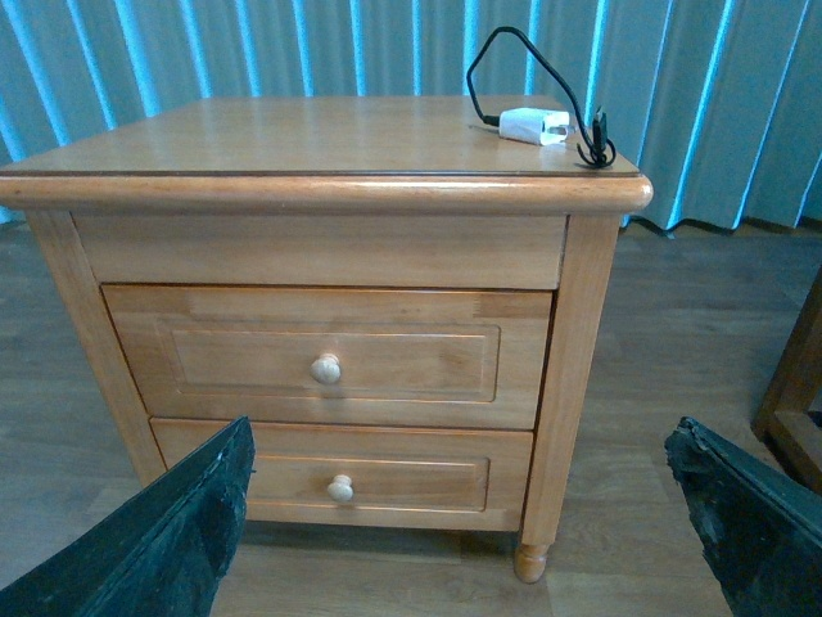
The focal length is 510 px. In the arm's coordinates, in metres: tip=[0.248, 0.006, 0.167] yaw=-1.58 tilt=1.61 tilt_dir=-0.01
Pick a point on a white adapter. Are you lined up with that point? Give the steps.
White adapter: at (536, 125)
Where the gripper would land if it went straight down: below the image
Offset right in the image ≈ 0.091 m
Offset up in the image ≈ 0.354 m
Image right, in the arm's axes = (cos(yaw), sin(yaw)) = (cos(-1.58), sin(-1.58)) = (-0.009, -1.000)
Image up, in the arm's axes = (-sin(yaw), cos(yaw)) = (1.000, -0.009)
Move = offset right × image right + offset up × image up = 0.091 × (-0.009, -1.000) + 0.354 × (1.000, -0.009) = (0.353, -0.094) m
Target = tip + move = (0.248, 0.006) + (0.353, -0.094) = (0.601, -0.088) m
Distance to move = √(0.353² + (-0.094)²) = 0.365 m
Lined up (within 0.02 m)? 0.365 ≥ 0.02, so no
